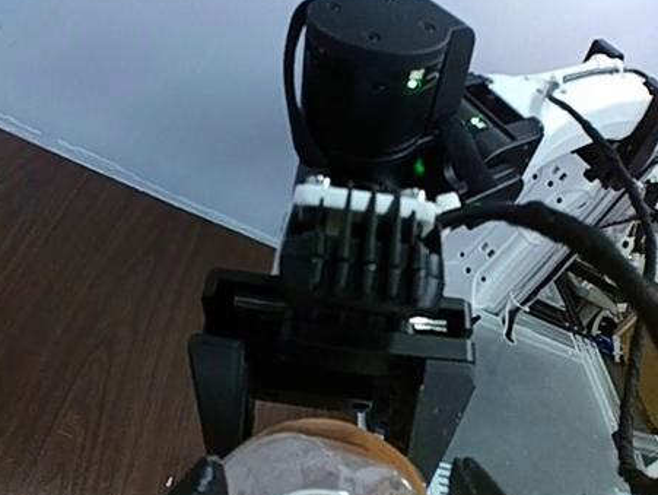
Compute the depth of the point at <523, 308> in camera coordinates.
0.794 metres

Which object, the point at <86, 107> or the point at <542, 193>, has more distance to the camera?
the point at <86, 107>

What is the distance between the camera and the point at <178, 269>?
0.559 metres

The point at <76, 343>: less than 0.6 metres from camera?
yep

What distance is the point at <353, 168> from the camera at?
0.205 metres

